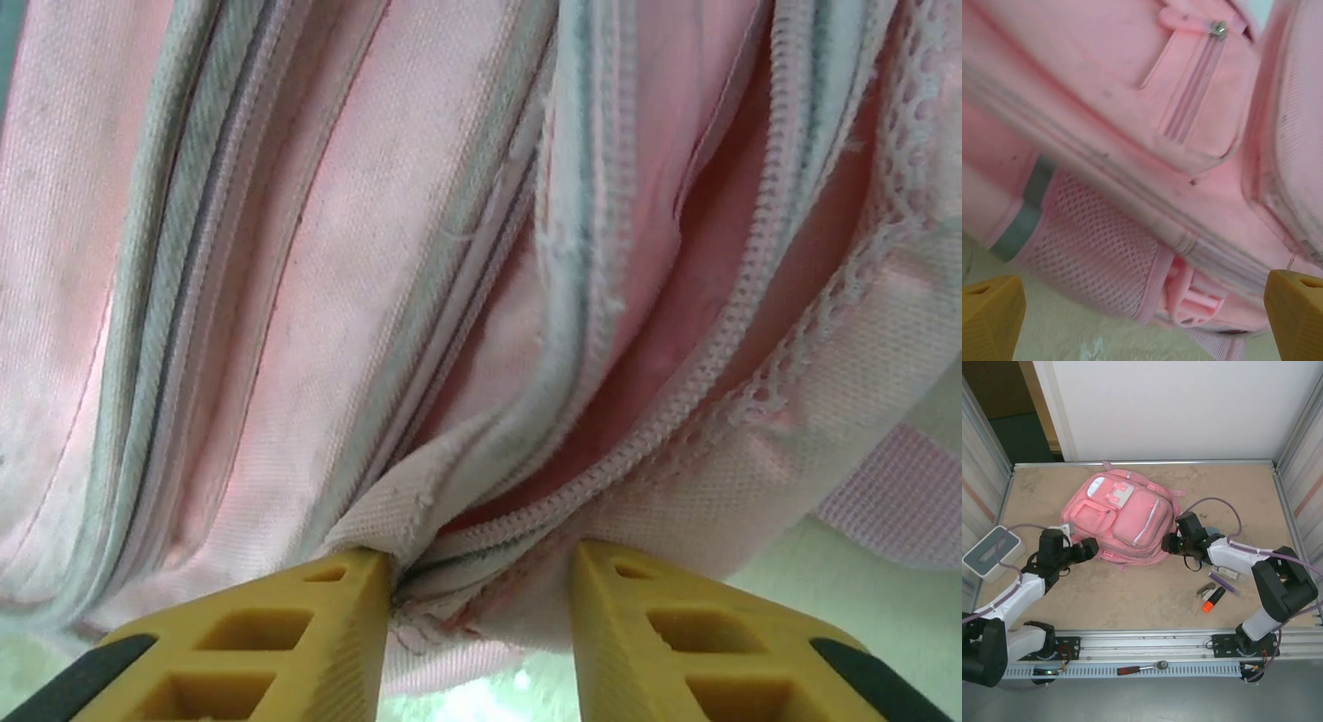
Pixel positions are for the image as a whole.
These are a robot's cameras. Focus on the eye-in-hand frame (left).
**Question:** can u tell if the student bag at (377, 272) is left or right of gripper
**Answer:** left

**Question:** As the gripper's camera sees it, which way, up or down, to aim at the student bag at (377, 272)?
**Answer:** up

